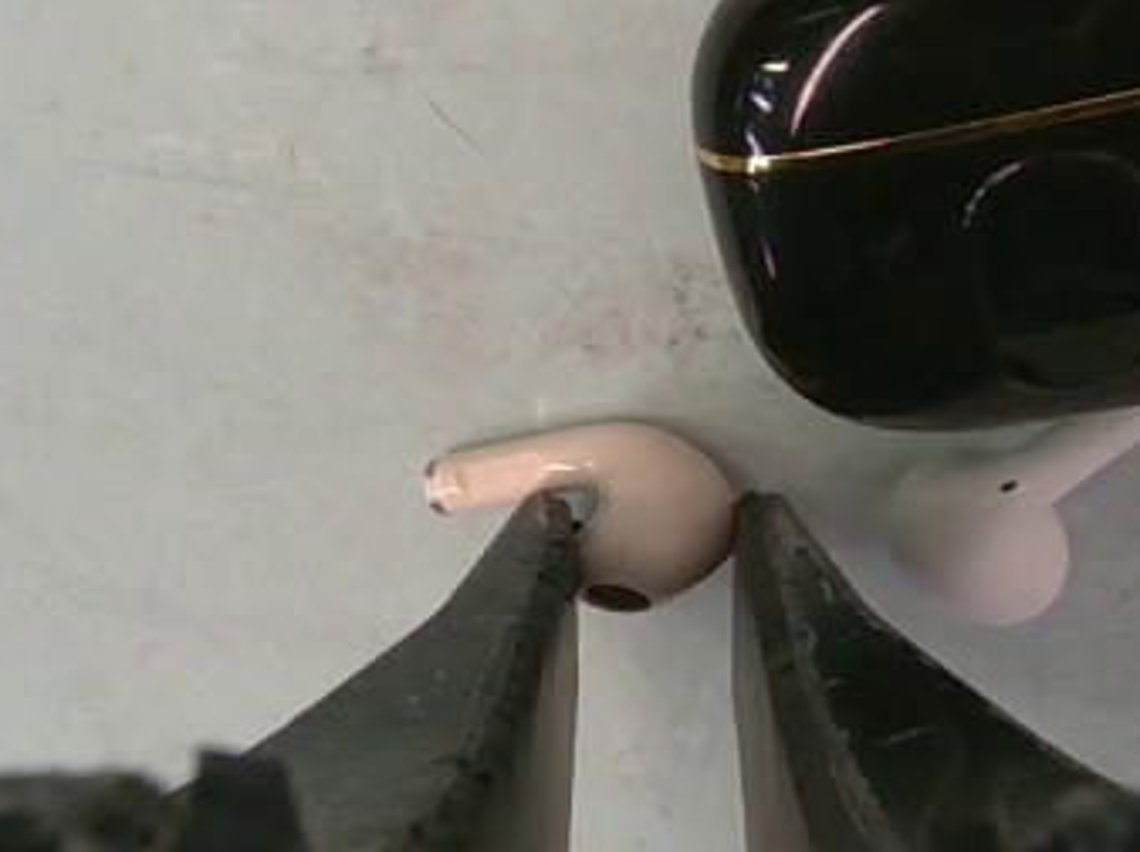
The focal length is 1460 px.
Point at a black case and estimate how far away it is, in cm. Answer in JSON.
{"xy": [1050, 65], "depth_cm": 10.5}
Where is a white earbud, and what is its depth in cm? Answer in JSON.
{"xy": [661, 515], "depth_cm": 14.4}
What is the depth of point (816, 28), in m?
0.108
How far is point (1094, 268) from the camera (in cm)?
11.1
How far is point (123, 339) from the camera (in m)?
0.150
